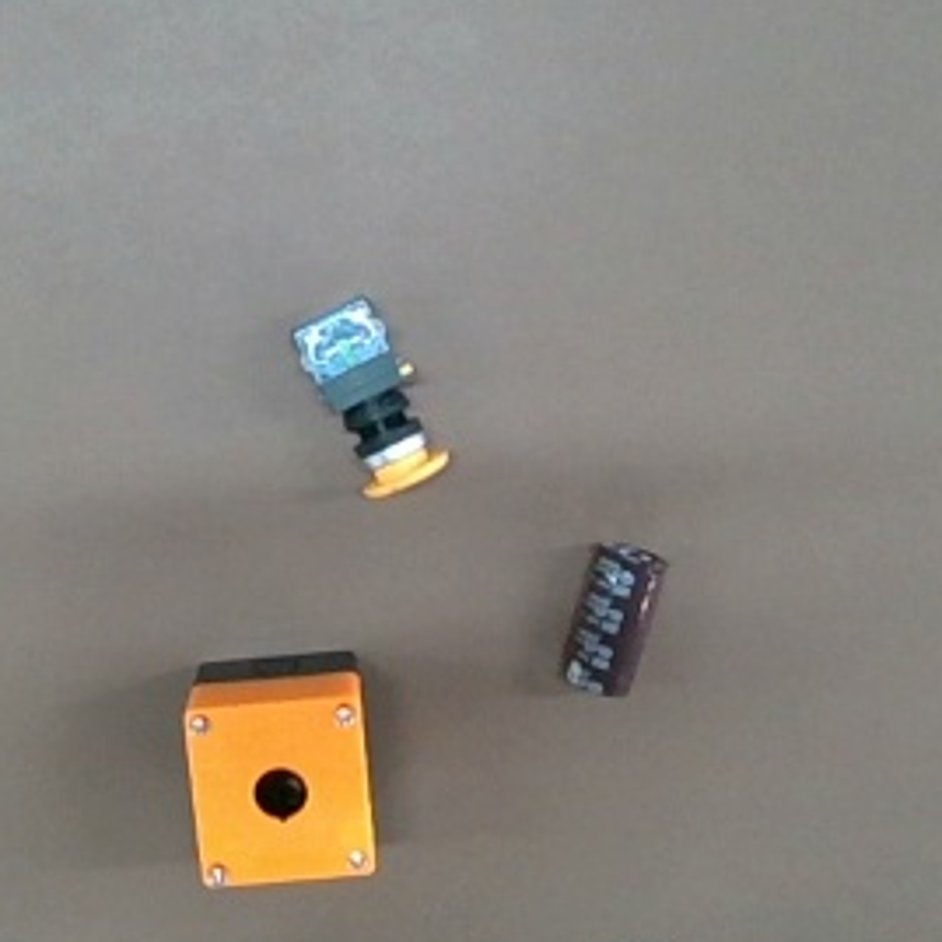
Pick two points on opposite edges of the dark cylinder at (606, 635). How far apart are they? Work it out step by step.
Real size ≈ 6.4 cm
Endpoints: (590, 691), (633, 546)
Size in the image = √((633 − 590)² + (691 − 546)²) = 151 px
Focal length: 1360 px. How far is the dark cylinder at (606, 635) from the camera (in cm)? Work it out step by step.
Distance = focal length × real size / size in the image = 1360 × 6.4 / 151 = 57.6 cm
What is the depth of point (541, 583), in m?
0.596
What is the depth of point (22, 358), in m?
0.578
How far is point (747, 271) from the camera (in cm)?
57.0
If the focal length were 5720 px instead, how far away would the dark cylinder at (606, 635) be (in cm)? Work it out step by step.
Distance = focal length × real size / size in the image = 5720 × 6.4 / 151 = 242.4 cm
